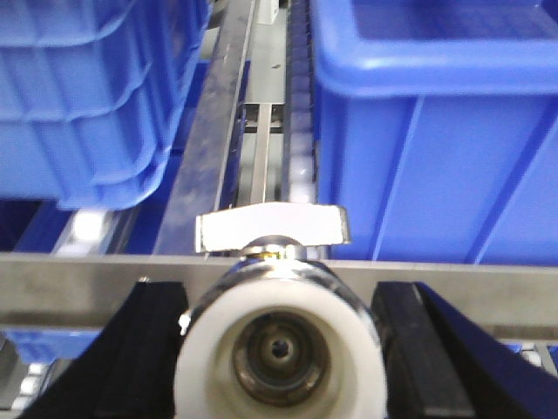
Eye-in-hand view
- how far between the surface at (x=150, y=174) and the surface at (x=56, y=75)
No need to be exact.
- 4 inches
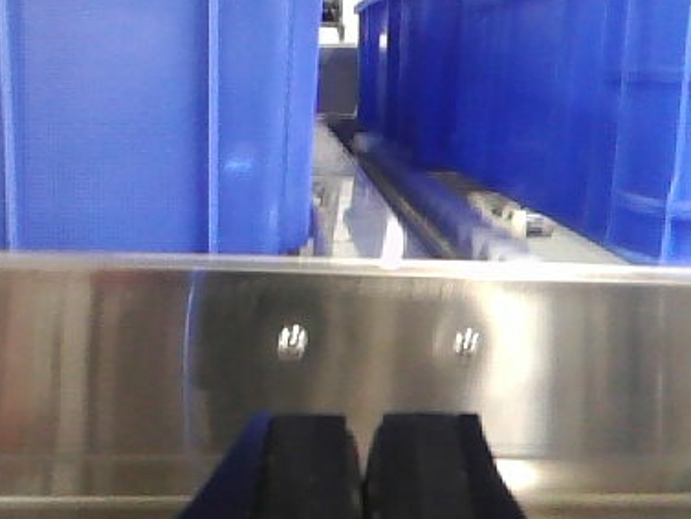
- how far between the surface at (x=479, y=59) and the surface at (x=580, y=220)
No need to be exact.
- 10 inches
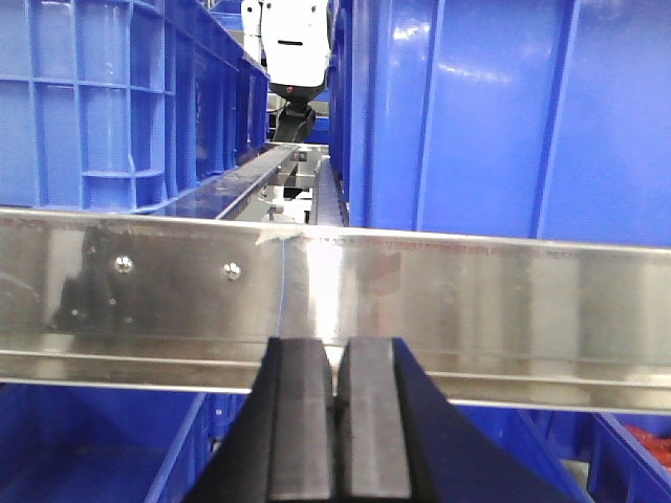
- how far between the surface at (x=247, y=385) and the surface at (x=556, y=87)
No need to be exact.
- 9 inches
